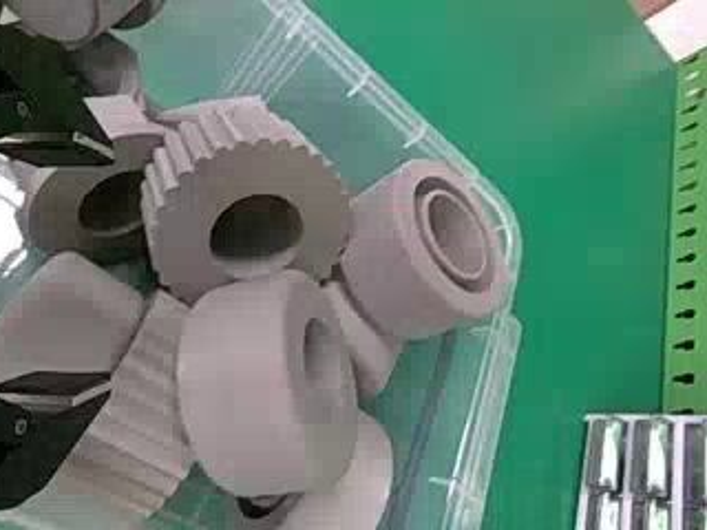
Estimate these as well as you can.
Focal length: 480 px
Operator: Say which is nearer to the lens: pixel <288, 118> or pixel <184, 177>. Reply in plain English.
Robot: Out of pixel <288, 118> and pixel <184, 177>, closest to the camera is pixel <184, 177>.
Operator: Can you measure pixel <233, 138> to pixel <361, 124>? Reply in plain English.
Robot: Between pixel <233, 138> and pixel <361, 124>, the distance is 11.3 cm.
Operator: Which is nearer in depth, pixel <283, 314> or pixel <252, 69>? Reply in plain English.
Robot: Between pixel <283, 314> and pixel <252, 69>, the one closer to the camera is pixel <283, 314>.
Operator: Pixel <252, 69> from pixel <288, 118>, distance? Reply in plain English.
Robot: Going straight from pixel <252, 69> to pixel <288, 118> covers 3.8 cm.
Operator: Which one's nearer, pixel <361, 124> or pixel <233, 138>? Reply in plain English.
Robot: Comparing how far pixel <361, 124> and pixel <233, 138> are from the camera, the nearer is pixel <233, 138>.
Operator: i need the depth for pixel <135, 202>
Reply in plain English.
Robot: The depth of pixel <135, 202> is 27.5 cm.
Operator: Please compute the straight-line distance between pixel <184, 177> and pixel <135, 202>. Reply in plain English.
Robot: The distance of pixel <184, 177> from pixel <135, 202> is about 8.8 cm.
